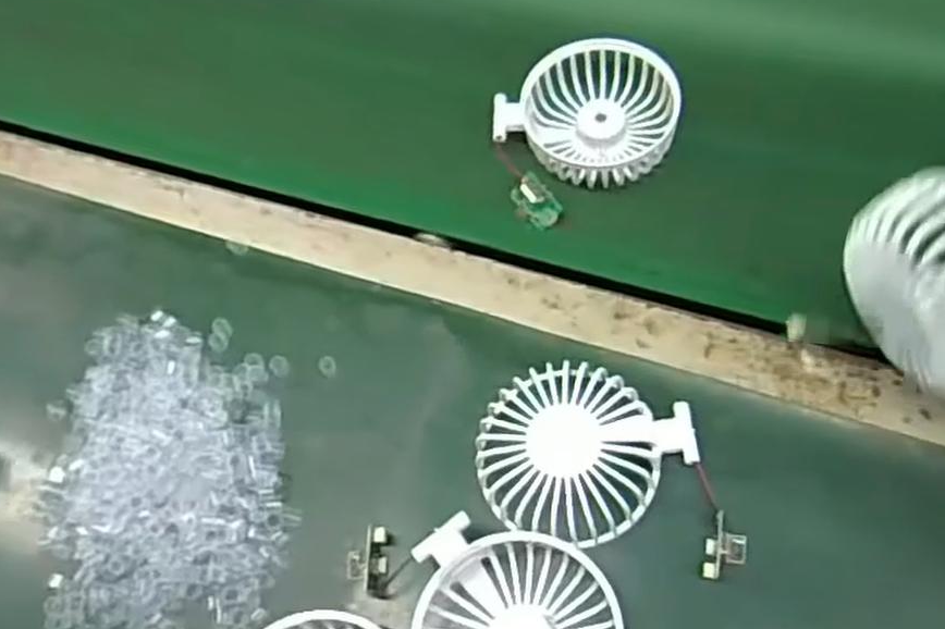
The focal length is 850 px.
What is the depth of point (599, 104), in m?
0.490
